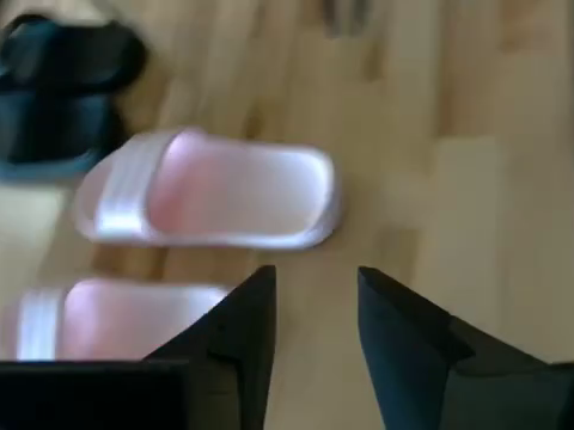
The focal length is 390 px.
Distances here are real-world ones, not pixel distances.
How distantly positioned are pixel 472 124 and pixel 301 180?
134mm

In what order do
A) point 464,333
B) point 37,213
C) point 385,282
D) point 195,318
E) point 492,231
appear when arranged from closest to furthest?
point 464,333 < point 385,282 < point 492,231 < point 195,318 < point 37,213

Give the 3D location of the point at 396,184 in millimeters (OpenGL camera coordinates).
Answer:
(83, 23, -295)

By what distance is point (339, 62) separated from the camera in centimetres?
34.5

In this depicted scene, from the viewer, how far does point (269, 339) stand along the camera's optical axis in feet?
0.29

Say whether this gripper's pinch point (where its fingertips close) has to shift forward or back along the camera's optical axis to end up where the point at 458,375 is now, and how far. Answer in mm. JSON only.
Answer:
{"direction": "back", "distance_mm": 54}

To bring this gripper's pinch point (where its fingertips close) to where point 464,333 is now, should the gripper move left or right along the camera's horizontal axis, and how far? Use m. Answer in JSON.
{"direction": "right", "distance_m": 0.021}

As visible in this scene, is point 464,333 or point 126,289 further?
point 126,289

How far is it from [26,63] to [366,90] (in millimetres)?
397

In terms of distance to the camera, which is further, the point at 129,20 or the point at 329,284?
the point at 129,20

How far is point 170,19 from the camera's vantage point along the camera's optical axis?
0.44m

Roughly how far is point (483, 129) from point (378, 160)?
0.257 feet

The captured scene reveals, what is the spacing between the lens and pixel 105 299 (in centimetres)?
33.0

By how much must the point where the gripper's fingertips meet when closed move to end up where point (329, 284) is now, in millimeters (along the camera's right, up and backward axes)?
(22, -32, -181)

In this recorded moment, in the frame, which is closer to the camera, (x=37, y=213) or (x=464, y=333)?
(x=464, y=333)

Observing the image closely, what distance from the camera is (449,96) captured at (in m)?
0.30

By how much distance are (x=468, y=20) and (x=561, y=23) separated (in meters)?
0.07

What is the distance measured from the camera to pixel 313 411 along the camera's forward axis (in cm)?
26.8

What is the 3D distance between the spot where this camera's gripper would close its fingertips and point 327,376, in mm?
188

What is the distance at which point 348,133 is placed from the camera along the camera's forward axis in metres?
0.32

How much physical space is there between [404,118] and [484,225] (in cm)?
10.3

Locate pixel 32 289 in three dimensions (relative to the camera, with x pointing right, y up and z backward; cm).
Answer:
(-26.0, -7.7, -39.2)

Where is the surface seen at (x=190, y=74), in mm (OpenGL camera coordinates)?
(-100, 146, -404)

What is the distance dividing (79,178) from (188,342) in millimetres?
414

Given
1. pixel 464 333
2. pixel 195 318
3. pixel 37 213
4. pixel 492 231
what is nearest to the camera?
pixel 464 333

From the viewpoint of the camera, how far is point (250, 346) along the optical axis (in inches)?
2.48

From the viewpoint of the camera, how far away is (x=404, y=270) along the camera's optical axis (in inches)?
10.80
